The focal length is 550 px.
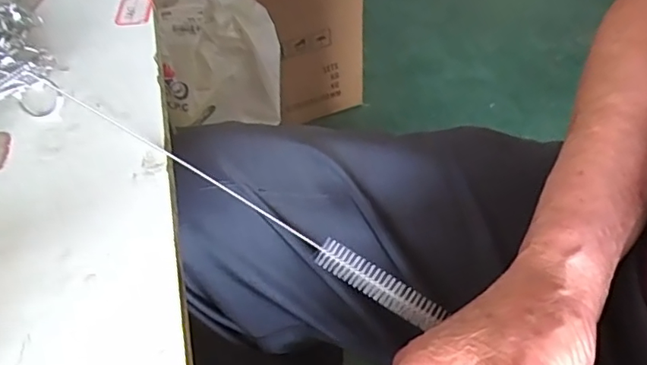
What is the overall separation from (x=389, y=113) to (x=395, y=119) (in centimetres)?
2.0

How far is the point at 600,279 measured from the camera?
24.7cm

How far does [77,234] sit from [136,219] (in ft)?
0.095

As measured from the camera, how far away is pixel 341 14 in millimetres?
1103

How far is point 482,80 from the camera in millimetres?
1351

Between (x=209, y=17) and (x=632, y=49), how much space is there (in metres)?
0.697

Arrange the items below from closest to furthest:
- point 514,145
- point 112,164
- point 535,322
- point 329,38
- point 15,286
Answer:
1. point 535,322
2. point 15,286
3. point 112,164
4. point 514,145
5. point 329,38

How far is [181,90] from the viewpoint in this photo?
871 mm

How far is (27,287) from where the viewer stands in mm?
261

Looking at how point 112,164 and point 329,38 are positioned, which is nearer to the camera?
point 112,164

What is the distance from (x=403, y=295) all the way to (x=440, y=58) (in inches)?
46.33

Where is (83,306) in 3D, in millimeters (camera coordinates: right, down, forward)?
(-111, 57, 256)

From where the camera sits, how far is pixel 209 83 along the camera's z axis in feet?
2.959

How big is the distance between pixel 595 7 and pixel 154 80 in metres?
1.390

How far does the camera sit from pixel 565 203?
266 millimetres

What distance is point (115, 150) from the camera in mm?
315

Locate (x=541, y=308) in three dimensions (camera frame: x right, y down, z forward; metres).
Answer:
(0.094, 0.054, 0.232)

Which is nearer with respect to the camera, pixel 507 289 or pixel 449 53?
pixel 507 289

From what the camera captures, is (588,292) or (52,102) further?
(52,102)

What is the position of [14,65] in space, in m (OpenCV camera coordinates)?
(-0.188, -0.072, 0.338)

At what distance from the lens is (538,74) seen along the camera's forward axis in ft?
4.374

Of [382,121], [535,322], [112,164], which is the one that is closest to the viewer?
[535,322]

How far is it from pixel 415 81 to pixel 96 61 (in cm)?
105.3
